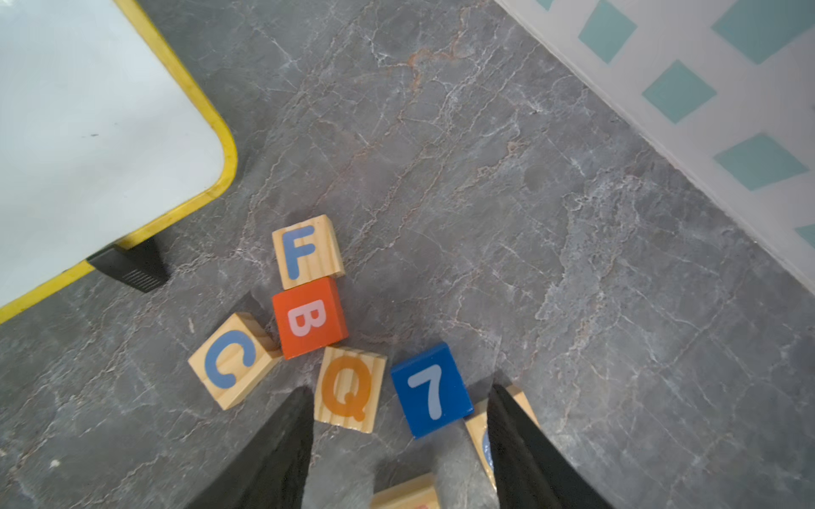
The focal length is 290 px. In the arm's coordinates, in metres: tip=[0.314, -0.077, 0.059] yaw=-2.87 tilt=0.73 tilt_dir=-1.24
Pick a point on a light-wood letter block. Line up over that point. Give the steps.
Light-wood letter block: pixel (349, 382)
Going straight down, the gripper lands at: (406, 389)
Error right in the picture ≈ -0.026 m
Error up in the picture ≈ 0.002 m
Picture right, in the arm's axes = (cos(yaw), sin(yaw)) = (cos(-2.87), sin(-2.87)) = (-0.963, -0.268)
Picture up, in the arm's axes = (-sin(yaw), cos(yaw)) = (0.268, -0.963)
Move = error right · picture right + error up · picture up = -0.026 · (-0.963, -0.268) + 0.002 · (0.268, -0.963) = (0.026, 0.005) m
New position = tip + move = (0.314, -0.077) + (0.026, 0.005) = (0.340, -0.072) m
Distance to move = √(0.026² + 0.005²) = 0.026 m
Lined up already (within 0.02 m)? 0.026 ≥ 0.02, so no
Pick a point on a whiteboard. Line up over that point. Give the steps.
Whiteboard: pixel (111, 149)
Going straight down, the gripper lands at: (406, 389)
Error right in the picture ≈ -0.126 m
Error up in the picture ≈ 0.092 m
Picture right, in the arm's axes = (cos(yaw), sin(yaw)) = (cos(-2.87), sin(-2.87)) = (-0.963, -0.268)
Picture up, in the arm's axes = (-sin(yaw), cos(yaw)) = (0.268, -0.963)
Move = error right · picture right + error up · picture up = -0.126 · (-0.963, -0.268) + 0.092 · (0.268, -0.963) = (0.146, -0.055) m
New position = tip + move = (0.314, -0.077) + (0.146, -0.055) = (0.460, -0.132) m
Distance to move = √(0.146² + (-0.055)²) = 0.156 m
Lined up already (within 0.02 m)? 0.156 ≥ 0.02, so no
